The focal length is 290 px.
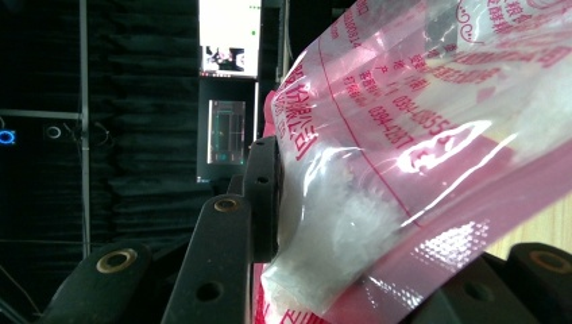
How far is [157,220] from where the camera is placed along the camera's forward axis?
225.0 cm

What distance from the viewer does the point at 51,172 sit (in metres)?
2.179

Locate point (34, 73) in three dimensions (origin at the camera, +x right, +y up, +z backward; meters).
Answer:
(-1.820, 0.642, -2.100)

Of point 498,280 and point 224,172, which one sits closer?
point 498,280

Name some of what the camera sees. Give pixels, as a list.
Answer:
- bag [406,150]

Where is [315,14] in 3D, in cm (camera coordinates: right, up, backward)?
(12.9, 66.3, -130.5)

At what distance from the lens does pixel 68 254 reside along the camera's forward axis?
7.403ft

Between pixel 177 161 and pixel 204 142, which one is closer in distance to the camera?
pixel 204 142

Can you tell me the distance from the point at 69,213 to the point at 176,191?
32.88 inches

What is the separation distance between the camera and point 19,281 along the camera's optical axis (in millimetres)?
2261

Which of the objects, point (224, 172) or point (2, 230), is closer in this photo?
point (224, 172)

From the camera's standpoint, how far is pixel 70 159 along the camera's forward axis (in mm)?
2176

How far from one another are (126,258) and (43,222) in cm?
285.3

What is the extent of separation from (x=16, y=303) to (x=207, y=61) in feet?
7.696

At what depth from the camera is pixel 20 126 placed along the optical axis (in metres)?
2.132

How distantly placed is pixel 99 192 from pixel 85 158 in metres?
0.271

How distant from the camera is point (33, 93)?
2113mm

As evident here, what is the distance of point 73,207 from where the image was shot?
2217mm
